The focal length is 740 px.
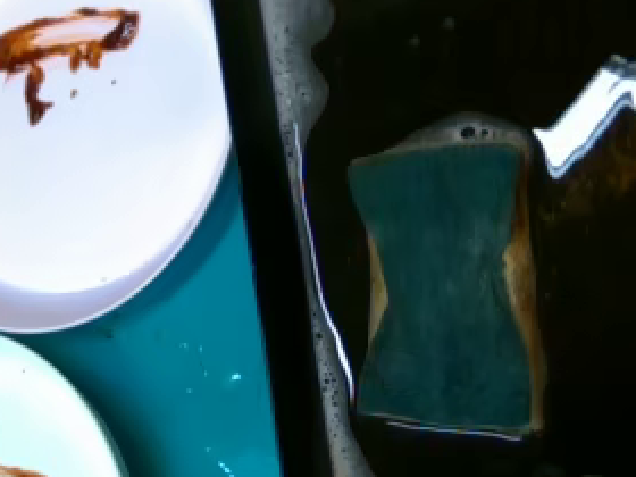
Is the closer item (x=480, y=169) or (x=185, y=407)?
(x=480, y=169)

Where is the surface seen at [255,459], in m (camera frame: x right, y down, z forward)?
(-0.024, 0.083, 0.275)

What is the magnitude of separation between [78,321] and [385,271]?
0.123 meters

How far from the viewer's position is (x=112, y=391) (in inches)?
11.63

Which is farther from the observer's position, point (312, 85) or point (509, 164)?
point (312, 85)

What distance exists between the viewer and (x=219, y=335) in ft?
0.929

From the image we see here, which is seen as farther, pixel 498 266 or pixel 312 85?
pixel 312 85

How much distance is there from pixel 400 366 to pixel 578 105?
0.103 m

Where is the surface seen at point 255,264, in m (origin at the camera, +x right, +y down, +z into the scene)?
(-0.022, 0.009, 0.257)

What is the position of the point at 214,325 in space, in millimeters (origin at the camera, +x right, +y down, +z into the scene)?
(-40, 34, 284)

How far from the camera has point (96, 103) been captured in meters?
0.306

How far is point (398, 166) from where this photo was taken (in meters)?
0.241

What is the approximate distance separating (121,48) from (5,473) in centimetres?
18.8

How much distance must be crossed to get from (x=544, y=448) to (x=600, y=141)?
0.328 feet

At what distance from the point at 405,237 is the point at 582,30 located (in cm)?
9.1

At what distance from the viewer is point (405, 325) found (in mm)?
239

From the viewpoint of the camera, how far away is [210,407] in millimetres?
282

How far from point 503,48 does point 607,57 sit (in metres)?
0.033

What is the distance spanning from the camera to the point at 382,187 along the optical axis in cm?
24.3

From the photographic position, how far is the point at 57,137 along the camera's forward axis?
31.0 centimetres

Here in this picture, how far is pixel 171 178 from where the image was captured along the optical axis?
291 millimetres
